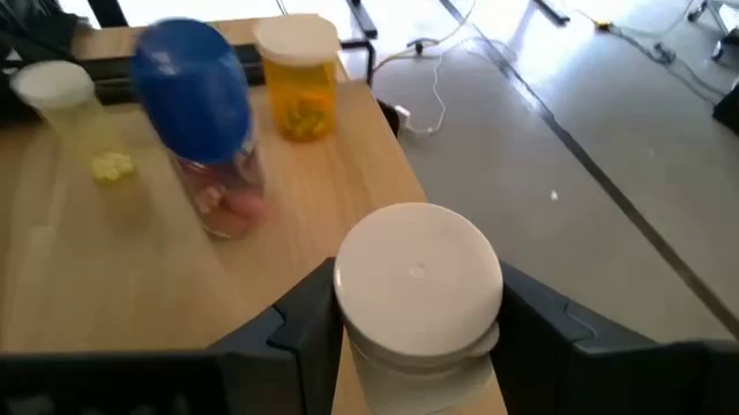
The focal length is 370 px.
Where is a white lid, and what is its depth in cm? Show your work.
Location: (418, 283)
Opposite edges: (334, 279), (501, 279)
Size in the image = 501 - 334 = 167 px
Actual size ≈ 3.8 cm
Distance = focal length · actual size / size in the image = 370 · 3.8 / 167 = 8.4 cm
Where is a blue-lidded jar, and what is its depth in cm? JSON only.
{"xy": [198, 127], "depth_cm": 13.8}
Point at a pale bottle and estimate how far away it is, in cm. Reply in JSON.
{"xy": [64, 104], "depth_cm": 16.7}
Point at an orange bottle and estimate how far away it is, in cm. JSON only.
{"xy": [301, 75], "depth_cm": 20.5}
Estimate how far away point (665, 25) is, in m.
2.604
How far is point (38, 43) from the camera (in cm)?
43.7
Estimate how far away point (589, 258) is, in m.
1.403
